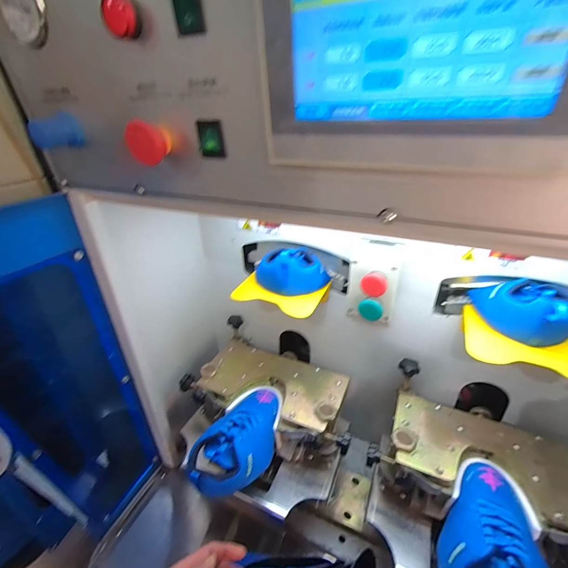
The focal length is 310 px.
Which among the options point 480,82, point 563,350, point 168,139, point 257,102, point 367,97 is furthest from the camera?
point 563,350

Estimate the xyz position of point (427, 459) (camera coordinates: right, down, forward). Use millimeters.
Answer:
(220, 269, 476)

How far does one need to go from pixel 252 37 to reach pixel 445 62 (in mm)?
125

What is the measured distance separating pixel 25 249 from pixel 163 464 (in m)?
0.53

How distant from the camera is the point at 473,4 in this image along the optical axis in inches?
6.48

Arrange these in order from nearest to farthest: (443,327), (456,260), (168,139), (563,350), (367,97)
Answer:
1. (367,97)
2. (168,139)
3. (563,350)
4. (456,260)
5. (443,327)

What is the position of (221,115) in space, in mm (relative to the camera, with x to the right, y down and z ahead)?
(-52, -140, 259)

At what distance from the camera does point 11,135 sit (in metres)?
0.42

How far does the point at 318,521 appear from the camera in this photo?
0.62 meters

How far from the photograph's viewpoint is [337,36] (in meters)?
0.20

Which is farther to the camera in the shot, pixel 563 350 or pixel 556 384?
pixel 556 384

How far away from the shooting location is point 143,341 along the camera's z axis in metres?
0.57

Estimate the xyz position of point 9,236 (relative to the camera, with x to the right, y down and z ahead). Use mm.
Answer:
(-359, -62, 407)

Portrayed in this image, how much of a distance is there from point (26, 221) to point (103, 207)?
0.342 feet

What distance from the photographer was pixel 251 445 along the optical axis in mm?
502

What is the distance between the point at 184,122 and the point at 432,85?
0.20m

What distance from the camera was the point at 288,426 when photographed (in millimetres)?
550

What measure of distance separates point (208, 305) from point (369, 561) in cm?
56.5

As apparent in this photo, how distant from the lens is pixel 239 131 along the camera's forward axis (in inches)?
10.08

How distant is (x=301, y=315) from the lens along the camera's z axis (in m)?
0.51

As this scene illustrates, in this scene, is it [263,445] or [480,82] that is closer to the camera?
[480,82]

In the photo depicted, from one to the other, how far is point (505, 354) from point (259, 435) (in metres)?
0.39

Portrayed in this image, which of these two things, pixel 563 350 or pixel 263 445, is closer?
pixel 563 350
